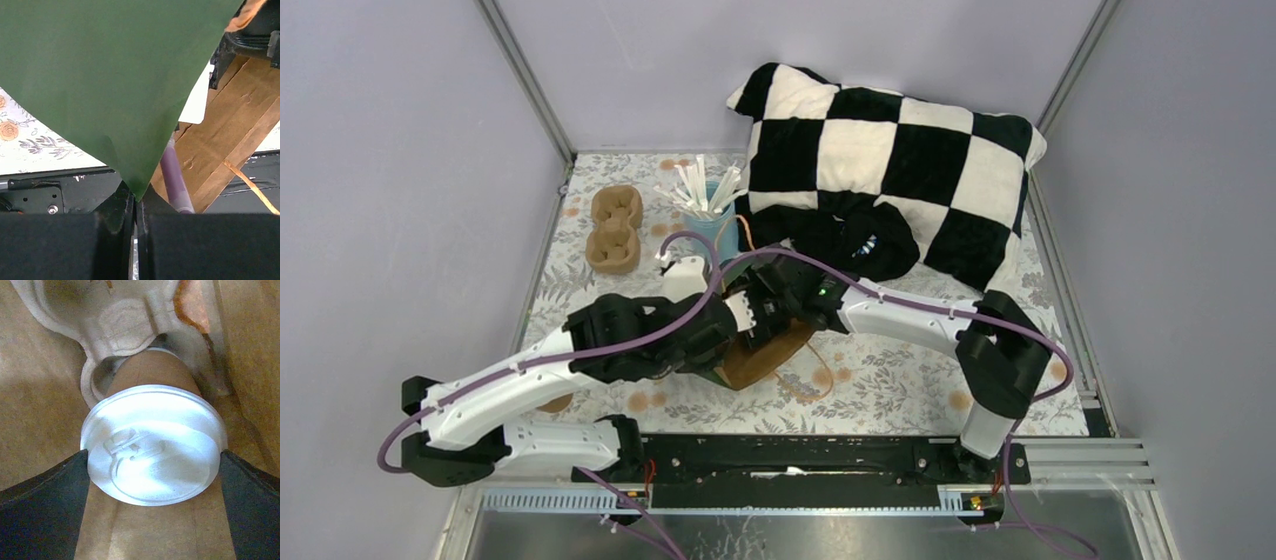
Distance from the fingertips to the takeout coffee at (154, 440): 2.1 centimetres.
